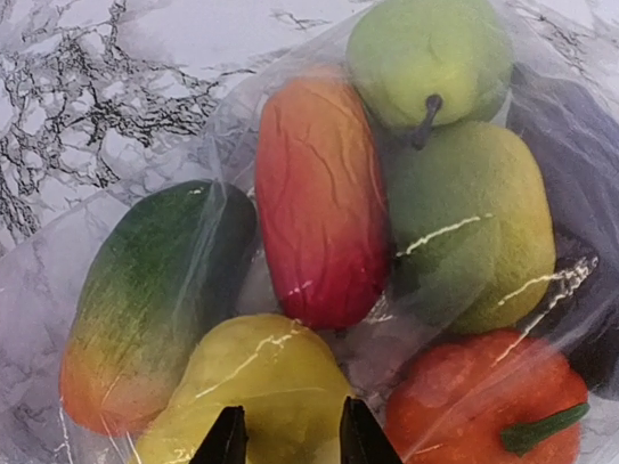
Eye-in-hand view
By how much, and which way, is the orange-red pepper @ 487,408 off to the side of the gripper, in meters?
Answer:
0.063 meters to the right
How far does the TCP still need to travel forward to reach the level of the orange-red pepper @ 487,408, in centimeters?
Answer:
0.7 centimeters
